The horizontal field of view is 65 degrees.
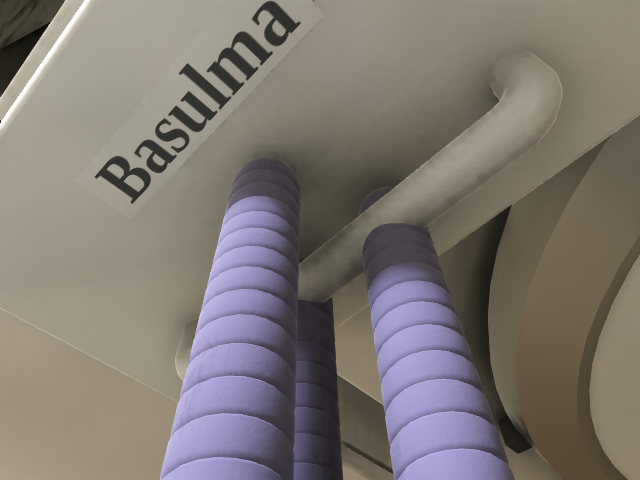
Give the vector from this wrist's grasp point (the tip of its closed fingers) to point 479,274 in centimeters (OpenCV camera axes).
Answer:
(8.4, 2.4, 12.4)

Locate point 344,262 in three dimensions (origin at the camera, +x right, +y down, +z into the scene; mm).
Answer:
(6, 5, 121)

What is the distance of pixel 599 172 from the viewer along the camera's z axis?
0.19 meters

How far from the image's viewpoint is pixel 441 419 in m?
0.07

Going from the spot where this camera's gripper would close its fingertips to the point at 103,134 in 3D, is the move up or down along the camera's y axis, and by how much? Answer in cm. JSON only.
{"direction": "up", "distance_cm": 2.0}

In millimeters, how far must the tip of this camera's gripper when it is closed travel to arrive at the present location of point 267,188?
33

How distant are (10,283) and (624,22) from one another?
0.18 m

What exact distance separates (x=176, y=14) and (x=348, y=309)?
9.7 centimetres

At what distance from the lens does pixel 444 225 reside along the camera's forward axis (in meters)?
0.14

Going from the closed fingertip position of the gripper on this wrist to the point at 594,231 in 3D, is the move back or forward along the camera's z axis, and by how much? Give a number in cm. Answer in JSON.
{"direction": "forward", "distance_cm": 6.1}

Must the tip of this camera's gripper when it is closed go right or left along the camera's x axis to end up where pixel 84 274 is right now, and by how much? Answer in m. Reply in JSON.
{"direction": "left", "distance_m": 0.070}

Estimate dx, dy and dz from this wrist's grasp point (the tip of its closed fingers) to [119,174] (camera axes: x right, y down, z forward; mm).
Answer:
(-52, -11, -9)

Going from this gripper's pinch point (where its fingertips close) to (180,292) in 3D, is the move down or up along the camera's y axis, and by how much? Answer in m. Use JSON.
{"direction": "down", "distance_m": 0.023}

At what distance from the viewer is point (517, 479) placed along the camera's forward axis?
38.4 centimetres

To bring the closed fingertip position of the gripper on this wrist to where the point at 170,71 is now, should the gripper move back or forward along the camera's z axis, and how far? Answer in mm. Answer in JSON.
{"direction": "back", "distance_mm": 24}

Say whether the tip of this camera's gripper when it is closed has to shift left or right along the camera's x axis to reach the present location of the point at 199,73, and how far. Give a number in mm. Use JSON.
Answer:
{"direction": "left", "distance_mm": 28}

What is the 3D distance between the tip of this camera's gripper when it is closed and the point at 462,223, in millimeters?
41

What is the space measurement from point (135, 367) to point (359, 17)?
0.14 metres

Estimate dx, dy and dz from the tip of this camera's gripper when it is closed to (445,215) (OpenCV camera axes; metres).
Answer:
(0.035, -0.001, 0.001)

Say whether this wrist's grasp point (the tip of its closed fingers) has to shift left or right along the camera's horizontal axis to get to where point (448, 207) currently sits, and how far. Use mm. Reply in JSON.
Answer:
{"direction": "right", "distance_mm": 29}
